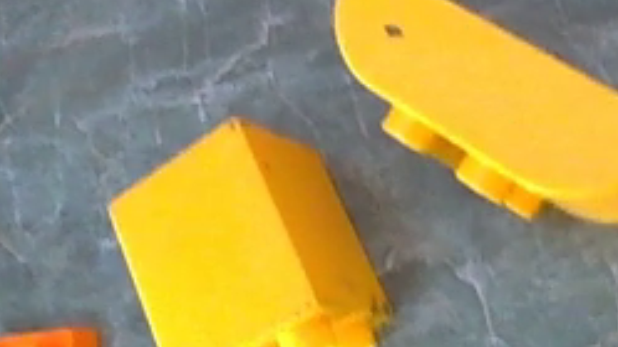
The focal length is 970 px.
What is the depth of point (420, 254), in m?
0.185
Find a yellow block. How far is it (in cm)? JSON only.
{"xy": [527, 132], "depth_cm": 14.7}
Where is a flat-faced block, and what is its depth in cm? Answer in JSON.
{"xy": [256, 286], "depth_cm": 16.3}
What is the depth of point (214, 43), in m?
0.217
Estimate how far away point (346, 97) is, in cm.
19.9
